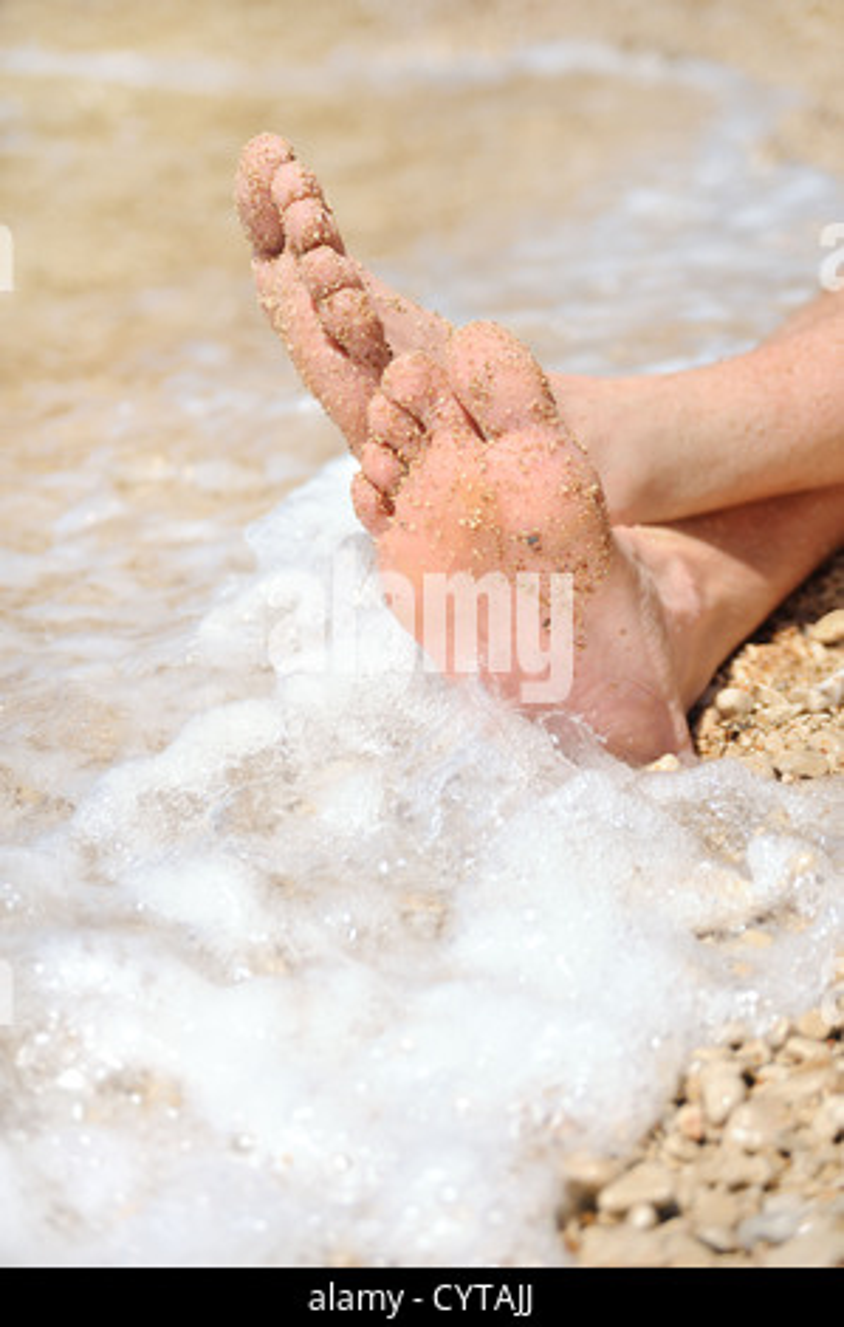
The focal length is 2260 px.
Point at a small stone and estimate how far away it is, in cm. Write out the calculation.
Position in the image: (622, 1249)
Edge pixels: (582, 1246), (667, 1249)
Size in the image = sqrt((667 - 582)^2 + (1249 - 1246)^2) = 85 px
Actual size ≈ 3.5 cm
Distance from the camera = focal length * actual size / size in the image = 2260 * 3.5 / 85 = 93.1 cm
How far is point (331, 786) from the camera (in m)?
1.195
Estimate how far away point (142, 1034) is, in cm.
103.1
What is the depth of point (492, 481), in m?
1.126
